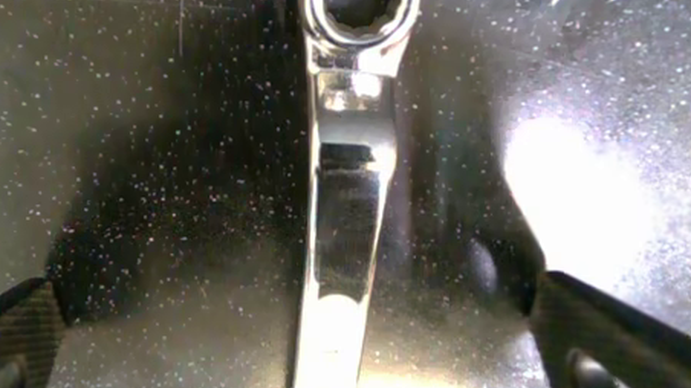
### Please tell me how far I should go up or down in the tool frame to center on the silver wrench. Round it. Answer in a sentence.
For the arm to point straight at the silver wrench, its up/down shift in the gripper's own frame is 5 centimetres up.

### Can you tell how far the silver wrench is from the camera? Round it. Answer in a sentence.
In camera coordinates, the silver wrench has a depth of 8 centimetres.

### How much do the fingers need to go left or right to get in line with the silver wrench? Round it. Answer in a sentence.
The side-to-side move that centers the gripper on the silver wrench is 1 centimetre to the right.

